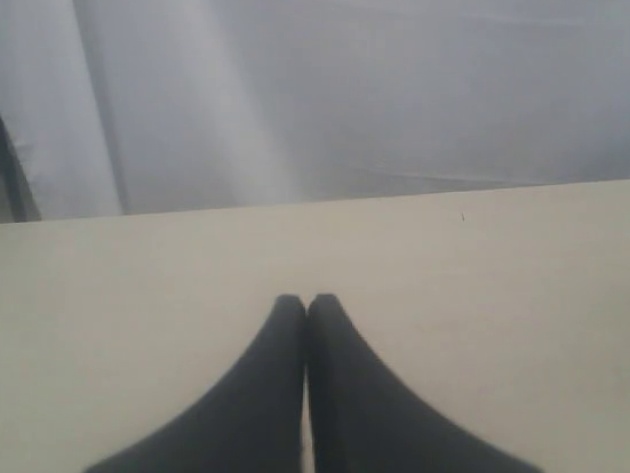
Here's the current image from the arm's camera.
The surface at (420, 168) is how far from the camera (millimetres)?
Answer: 916
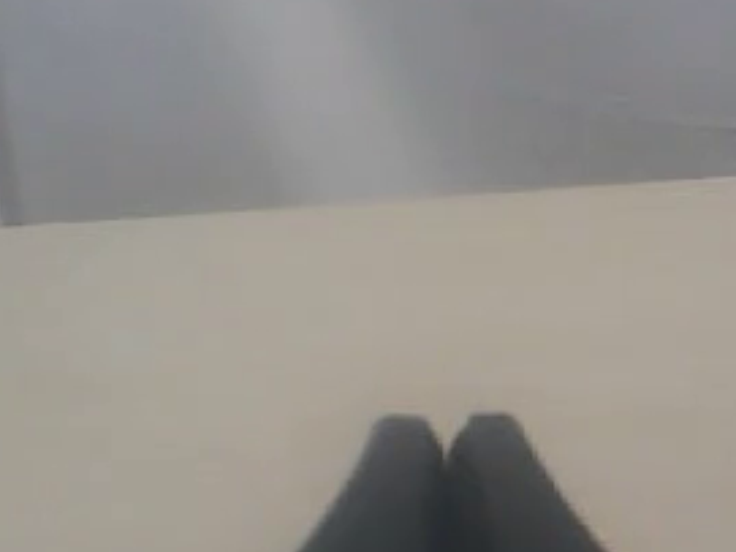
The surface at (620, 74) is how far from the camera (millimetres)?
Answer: 923
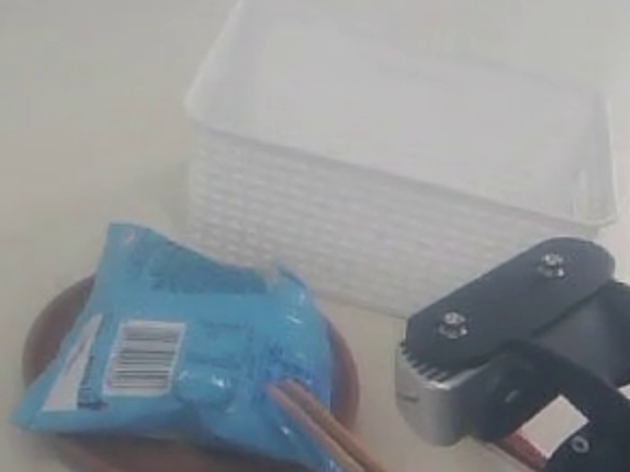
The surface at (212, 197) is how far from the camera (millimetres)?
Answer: 535
